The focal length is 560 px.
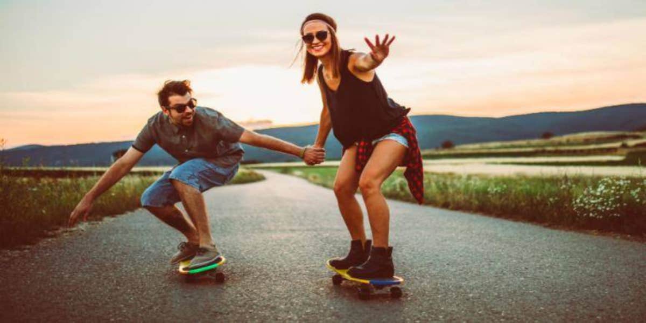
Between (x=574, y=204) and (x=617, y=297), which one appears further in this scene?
(x=574, y=204)

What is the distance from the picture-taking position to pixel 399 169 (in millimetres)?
30375

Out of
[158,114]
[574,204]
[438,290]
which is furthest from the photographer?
[574,204]

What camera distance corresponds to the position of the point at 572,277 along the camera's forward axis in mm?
4566

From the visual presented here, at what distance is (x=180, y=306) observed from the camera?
3674 mm

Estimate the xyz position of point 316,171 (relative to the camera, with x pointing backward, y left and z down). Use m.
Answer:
(-64.38, 0.78, 1.18)

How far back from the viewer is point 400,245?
257 inches

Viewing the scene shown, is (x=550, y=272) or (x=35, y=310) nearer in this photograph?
(x=35, y=310)

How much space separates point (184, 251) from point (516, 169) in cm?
2125

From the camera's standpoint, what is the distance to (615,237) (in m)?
7.07

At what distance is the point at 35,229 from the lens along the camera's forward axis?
725 centimetres

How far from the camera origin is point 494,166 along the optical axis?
2806 centimetres

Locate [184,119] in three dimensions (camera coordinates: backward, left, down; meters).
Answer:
(-4.63, 1.15, -0.35)

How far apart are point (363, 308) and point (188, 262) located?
192 cm

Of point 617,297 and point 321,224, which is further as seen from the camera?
point 321,224

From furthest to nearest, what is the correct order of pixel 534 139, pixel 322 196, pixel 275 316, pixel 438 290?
pixel 534 139 → pixel 322 196 → pixel 438 290 → pixel 275 316

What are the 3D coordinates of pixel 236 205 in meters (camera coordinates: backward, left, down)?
(-13.80, 2.15, 1.09)

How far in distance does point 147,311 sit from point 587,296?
9.78 feet

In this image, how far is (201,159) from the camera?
4.95 meters

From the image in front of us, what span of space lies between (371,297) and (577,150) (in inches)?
1650

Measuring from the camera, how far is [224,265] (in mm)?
5355

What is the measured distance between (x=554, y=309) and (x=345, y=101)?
199 centimetres

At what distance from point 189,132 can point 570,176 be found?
383 inches
